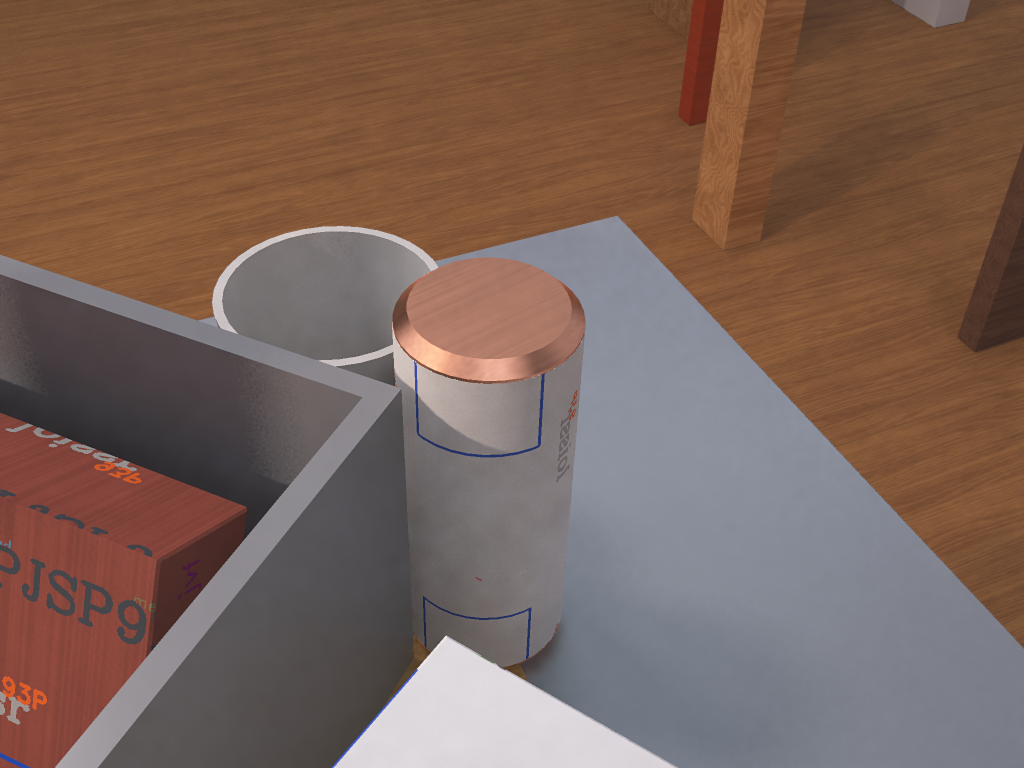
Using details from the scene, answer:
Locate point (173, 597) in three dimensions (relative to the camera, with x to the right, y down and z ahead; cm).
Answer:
(-8.8, 5.6, 31.9)

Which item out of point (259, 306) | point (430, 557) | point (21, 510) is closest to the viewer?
point (21, 510)

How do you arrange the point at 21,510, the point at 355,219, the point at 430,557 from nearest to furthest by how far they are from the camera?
the point at 21,510 → the point at 430,557 → the point at 355,219

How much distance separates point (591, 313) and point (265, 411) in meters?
0.232

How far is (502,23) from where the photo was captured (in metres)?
2.299

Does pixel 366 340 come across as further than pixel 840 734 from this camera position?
Yes

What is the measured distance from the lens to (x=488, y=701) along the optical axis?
215 millimetres

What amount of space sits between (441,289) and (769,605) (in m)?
0.176

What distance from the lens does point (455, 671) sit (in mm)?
219

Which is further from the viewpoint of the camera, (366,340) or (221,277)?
(366,340)

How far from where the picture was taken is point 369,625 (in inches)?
14.11

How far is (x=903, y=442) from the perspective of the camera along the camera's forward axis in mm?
1471

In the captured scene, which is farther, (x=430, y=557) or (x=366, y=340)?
(x=366, y=340)

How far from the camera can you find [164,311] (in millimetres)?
349

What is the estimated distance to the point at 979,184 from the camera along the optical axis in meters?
1.914

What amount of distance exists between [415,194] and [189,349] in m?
1.535

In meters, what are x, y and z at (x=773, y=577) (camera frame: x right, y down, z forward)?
(0.094, 0.069, 0.437)

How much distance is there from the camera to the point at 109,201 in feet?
5.961

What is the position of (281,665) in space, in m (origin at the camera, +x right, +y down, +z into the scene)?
(-0.058, 0.071, 0.308)

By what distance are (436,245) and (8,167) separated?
27.24 inches

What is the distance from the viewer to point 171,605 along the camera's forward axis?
319 millimetres

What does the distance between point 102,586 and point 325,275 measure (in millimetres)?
138

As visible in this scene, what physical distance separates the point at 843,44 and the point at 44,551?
2.190 meters
